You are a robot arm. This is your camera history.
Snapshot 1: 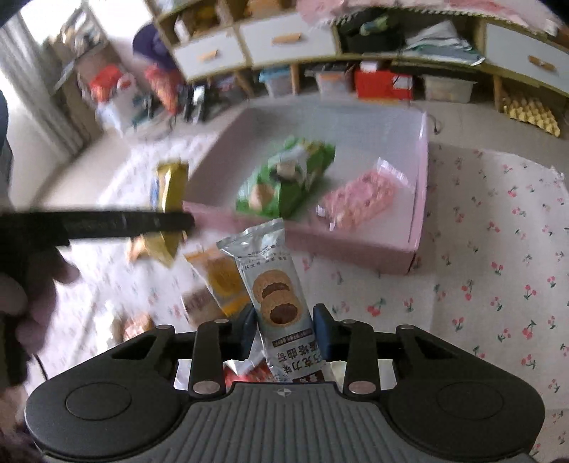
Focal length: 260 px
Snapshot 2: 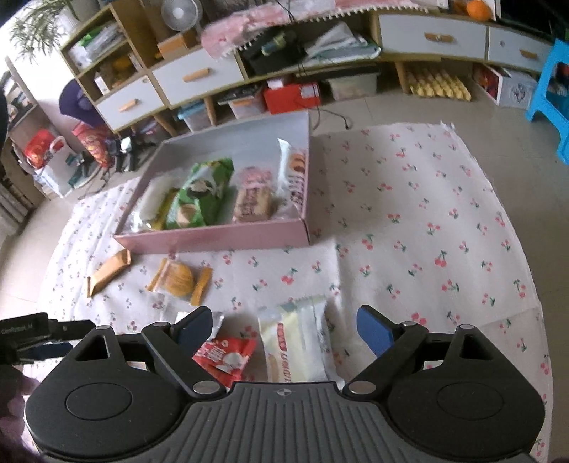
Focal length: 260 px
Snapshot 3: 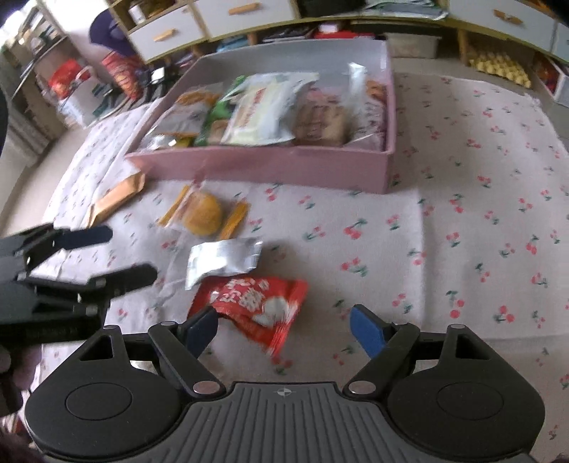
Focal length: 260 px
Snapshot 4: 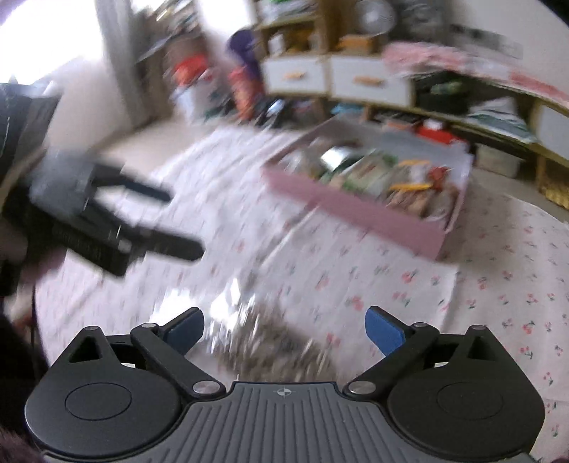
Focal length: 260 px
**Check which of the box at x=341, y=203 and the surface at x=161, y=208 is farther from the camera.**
the surface at x=161, y=208

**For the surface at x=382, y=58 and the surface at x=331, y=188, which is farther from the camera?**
the surface at x=382, y=58

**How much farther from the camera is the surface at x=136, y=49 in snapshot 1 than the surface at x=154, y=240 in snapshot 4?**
75.6 cm

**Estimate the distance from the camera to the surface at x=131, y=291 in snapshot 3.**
around 15.3 cm

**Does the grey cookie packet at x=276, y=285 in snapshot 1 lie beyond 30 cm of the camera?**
no

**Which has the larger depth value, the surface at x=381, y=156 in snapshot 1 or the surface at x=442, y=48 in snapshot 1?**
the surface at x=442, y=48 in snapshot 1

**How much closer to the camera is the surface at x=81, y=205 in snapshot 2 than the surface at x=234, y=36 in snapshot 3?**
37.0 cm

